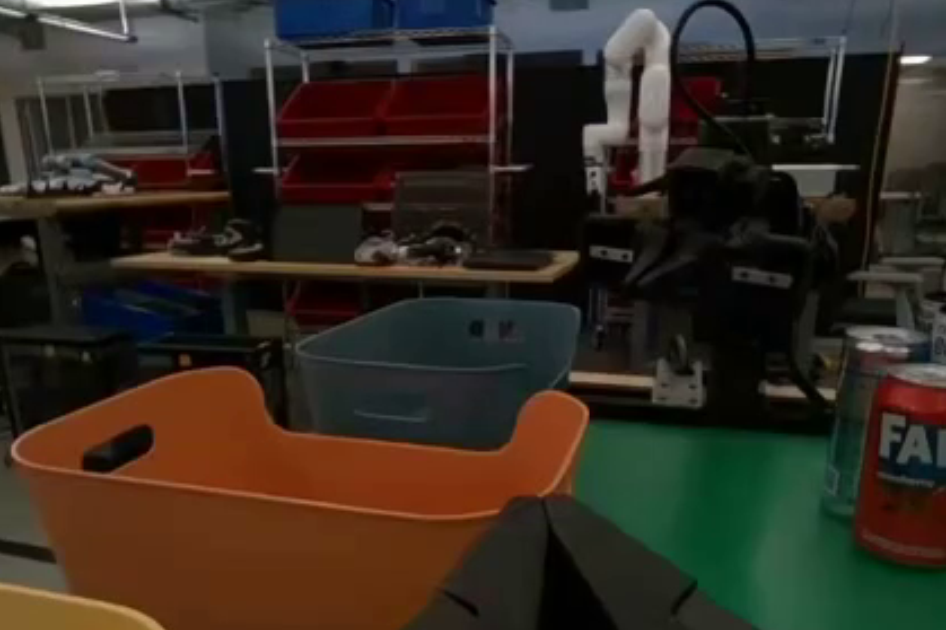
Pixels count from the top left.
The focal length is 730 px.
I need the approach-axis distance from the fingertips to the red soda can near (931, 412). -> ~31.6 cm
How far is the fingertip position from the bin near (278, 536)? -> ~23.1 cm
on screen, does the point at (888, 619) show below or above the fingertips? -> below
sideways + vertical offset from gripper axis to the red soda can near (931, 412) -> right by 26.9 cm, then down by 9.9 cm
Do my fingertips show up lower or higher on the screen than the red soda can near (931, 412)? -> lower
